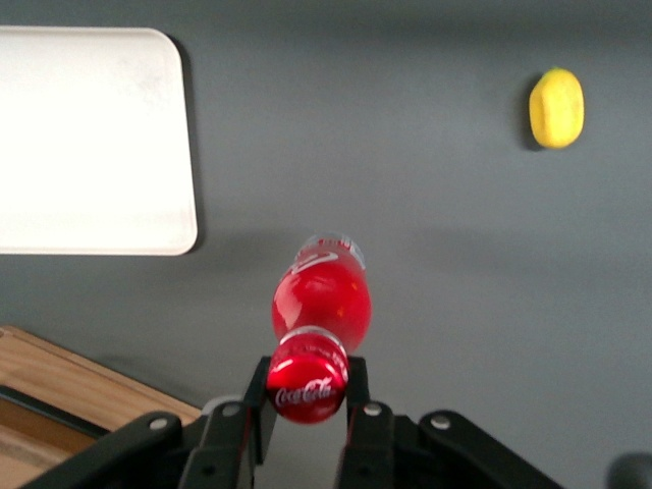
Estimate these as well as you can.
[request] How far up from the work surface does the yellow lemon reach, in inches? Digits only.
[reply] 2
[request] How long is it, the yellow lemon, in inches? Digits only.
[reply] 3
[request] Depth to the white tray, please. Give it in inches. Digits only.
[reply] 19
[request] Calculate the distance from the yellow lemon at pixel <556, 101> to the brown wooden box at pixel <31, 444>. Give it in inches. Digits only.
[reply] 26
